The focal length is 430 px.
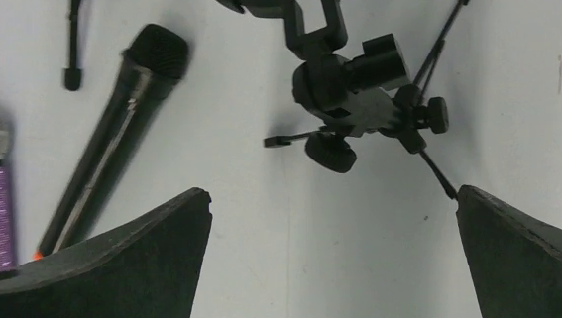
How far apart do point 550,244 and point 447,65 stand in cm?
23.1

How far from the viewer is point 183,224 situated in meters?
0.13

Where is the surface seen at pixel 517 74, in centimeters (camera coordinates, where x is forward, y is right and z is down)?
(27.3, 16.2, -5.8)

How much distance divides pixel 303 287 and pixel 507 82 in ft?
0.71

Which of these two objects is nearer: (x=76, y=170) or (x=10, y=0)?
(x=76, y=170)

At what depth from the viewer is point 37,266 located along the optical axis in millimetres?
89

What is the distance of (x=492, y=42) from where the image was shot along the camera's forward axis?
11.01 inches

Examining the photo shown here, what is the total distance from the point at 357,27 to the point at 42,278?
11.43 inches

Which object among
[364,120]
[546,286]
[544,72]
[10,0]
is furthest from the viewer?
[10,0]

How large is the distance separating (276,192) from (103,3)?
255 mm

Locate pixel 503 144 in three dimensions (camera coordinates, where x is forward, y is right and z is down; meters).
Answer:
(0.277, 0.153, -0.010)

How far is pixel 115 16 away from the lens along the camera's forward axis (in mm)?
422

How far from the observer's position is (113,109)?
1.217ft

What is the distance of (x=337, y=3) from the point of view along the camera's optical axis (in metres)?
0.14

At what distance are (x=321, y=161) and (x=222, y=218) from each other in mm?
210

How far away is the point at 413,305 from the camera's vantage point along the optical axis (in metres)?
0.30

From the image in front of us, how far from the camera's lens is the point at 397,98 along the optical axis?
241 millimetres

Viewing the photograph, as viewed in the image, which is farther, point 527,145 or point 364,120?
point 527,145

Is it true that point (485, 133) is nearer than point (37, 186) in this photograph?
Yes

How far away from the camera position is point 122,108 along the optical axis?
36.8cm

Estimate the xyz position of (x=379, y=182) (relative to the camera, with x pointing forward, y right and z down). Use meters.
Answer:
(0.314, 0.074, 0.018)

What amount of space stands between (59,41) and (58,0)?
4.2 centimetres

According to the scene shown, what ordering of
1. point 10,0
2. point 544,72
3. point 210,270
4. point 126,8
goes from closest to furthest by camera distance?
point 544,72 < point 210,270 < point 126,8 < point 10,0
